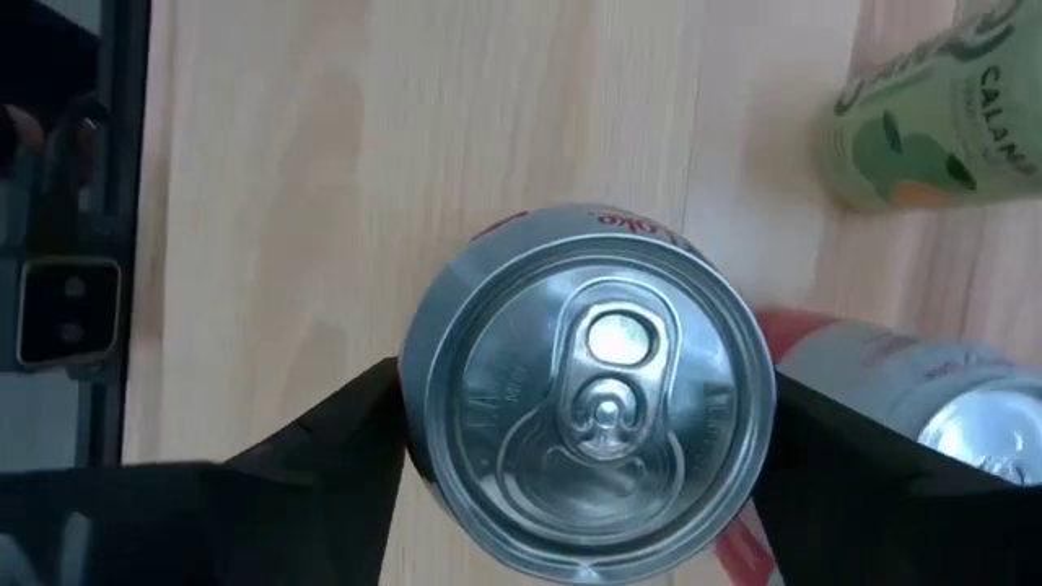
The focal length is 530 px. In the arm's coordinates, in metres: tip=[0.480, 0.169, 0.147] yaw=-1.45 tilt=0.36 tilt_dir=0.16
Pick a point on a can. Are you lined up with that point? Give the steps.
Can: pixel (588, 371)
Spot straight below the gripper: (578, 384)
Gap right in the picture ≈ 0.000 m
Gap up in the picture ≈ 0.006 m
Picture right, in the arm's axes = (cos(yaw), sin(yaw)) = (cos(-1.45), sin(-1.45)) = (0.121, -0.993)
Picture up, in the arm's axes = (-sin(yaw), cos(yaw)) = (0.993, 0.121)
Move = gap right × picture right + gap up × picture up = 0.000 × (0.121, -0.993) + 0.006 × (0.993, 0.121) = (0.006, 0.001) m
Target = tip + move = (0.480, 0.169) + (0.006, 0.001) = (0.486, 0.170) m
Distance to move = √(0.006² + 0.001²) = 0.006 m
Lined up (within 0.02 m)? 0.006 < 0.02, so yes
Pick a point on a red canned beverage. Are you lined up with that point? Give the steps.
Red canned beverage: pixel (946, 391)
Spot straight below the gripper: (578, 384)
Gap right in the picture ≈ 0.099 m
Gap up in the picture ≈ -0.007 m
Picture right, in the arm's axes = (cos(yaw), sin(yaw)) = (cos(-1.45), sin(-1.45)) = (0.121, -0.993)
Picture up, in the arm's axes = (-sin(yaw), cos(yaw)) = (0.993, 0.121)
Move = gap right × picture right + gap up × picture up = 0.099 × (0.121, -0.993) + (-0.007) × (0.993, 0.121) = (0.005, -0.099) m
Target = tip + move = (0.480, 0.169) + (0.005, -0.099) = (0.485, 0.070) m
Distance to move = √(0.005² + (-0.099)²) = 0.099 m
Lined up (within 0.02 m)? 0.099 ≥ 0.02, so no
